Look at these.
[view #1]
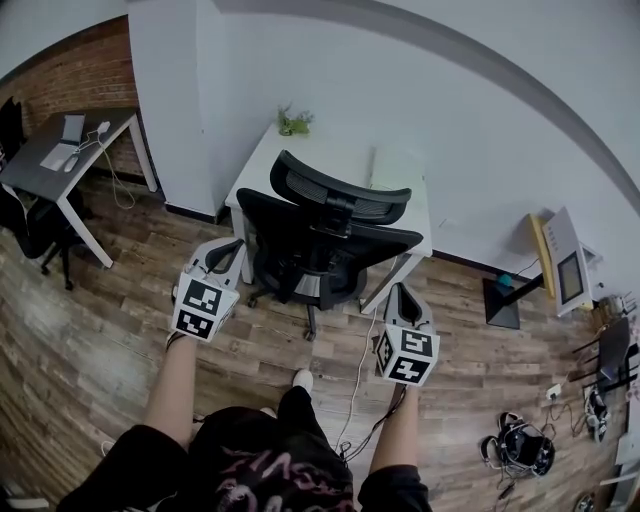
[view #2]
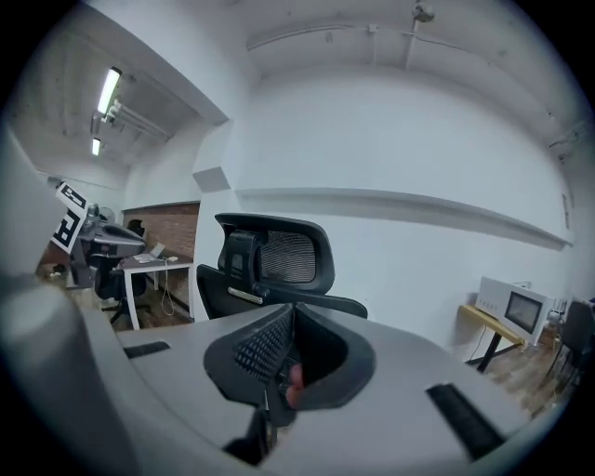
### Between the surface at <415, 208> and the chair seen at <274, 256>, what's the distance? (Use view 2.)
110.8 centimeters

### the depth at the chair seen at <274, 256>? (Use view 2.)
31.3 centimeters

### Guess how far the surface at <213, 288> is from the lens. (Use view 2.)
38.1 centimeters

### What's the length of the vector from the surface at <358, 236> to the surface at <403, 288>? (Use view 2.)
52.1 centimeters

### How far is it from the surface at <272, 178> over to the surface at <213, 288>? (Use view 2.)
89.7 centimeters

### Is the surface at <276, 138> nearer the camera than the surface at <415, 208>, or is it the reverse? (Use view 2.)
the surface at <415, 208>

